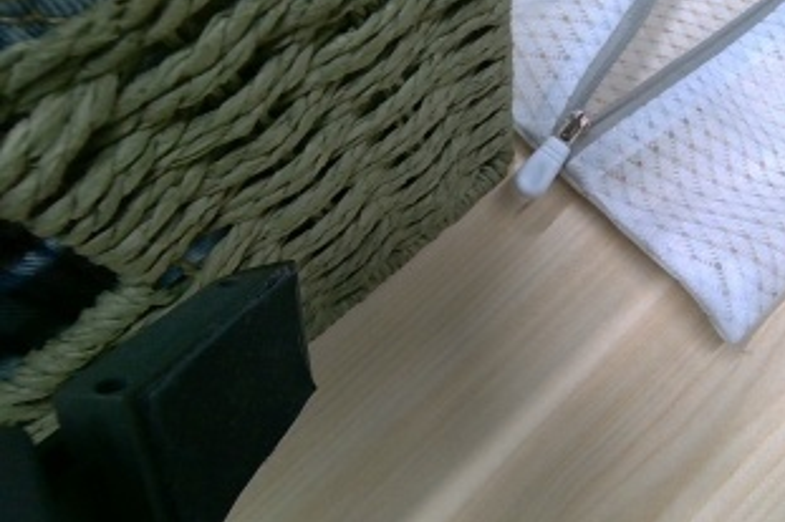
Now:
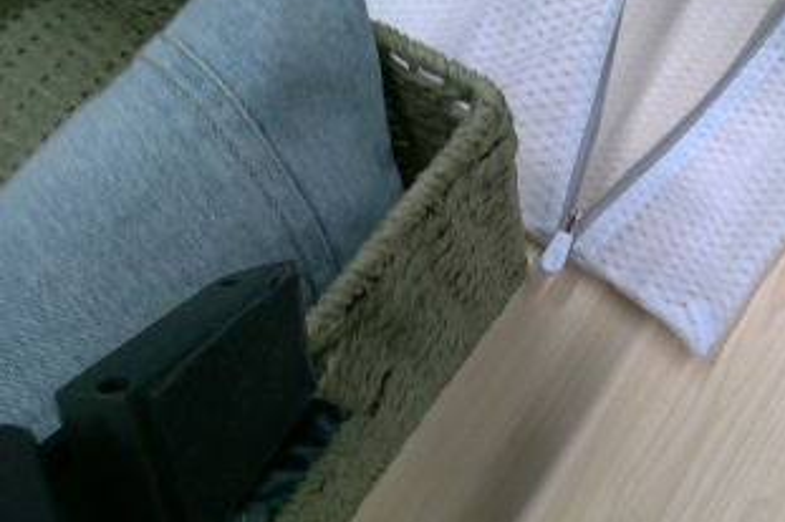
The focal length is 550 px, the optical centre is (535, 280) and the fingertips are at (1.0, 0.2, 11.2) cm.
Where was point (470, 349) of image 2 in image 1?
[403, 258]
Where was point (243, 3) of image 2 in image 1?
out of view
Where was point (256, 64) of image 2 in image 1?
out of view
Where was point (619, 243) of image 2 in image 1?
[636, 170]
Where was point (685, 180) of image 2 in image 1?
[740, 94]
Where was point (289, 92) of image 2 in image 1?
out of view
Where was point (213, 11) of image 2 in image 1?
out of view
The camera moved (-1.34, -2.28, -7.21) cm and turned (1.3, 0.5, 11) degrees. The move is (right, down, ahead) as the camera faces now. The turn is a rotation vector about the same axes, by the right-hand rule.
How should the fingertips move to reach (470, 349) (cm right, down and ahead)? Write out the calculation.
Same point in image 1: (403, 258)
Lens distortion: small
With the camera's turn undone = (403, 258) rotated by (-1.3, -0.5, -11) degrees = (397, 296)
Parallax in x = 397 - 470 = -73 px
Pixels from centre = 397 - 535 = -138 px
Depth = (focal length * move right - pixels from centre * move ahead) / parallax = (550 * (-1.34) - (-138) * (-7.21)) / (-73) = (-737 - 994.98) / (-73) = -1731.98 / (-73) = 23.7 cm
Right of the camera = (x - centre x) * depth / focal length = (470 - 535) * 23.7 / 550 = -2.8 cm
Down from the camera = (y - centre y) * depth / focal length = (349 - 280) * 23.7 / 550 = 3.0 cm
Offset = (right, down, depth) - fingertips = (-2.8, 3.0, 23.7) - (1.0, 0.2, 11.2) = (-3.8, 2.8, 12.5) cm
Would closing now pinch that exact spot? no
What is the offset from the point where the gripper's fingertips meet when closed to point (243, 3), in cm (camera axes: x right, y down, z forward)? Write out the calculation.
Same point in image 1: out of view, so can't triangulate
Depth ~ 12.0 cm
Right of the camera = (x - centre x) * depth / focal length = (243 - 535) * 12.0 / 550 = -6.4 cm
Down from the camera = (y - centre y) * depth / focal length = (3 - 280) * 12.0 / 550 = -6.0 cm
Offset = (right, down, depth) - fingertips = (-6.4, -6.0, 12.0) - (1.0, 0.2, 11.2) = (-7.4, -6.2, 0.8) cm
Would closing now pinch that exact spot? no
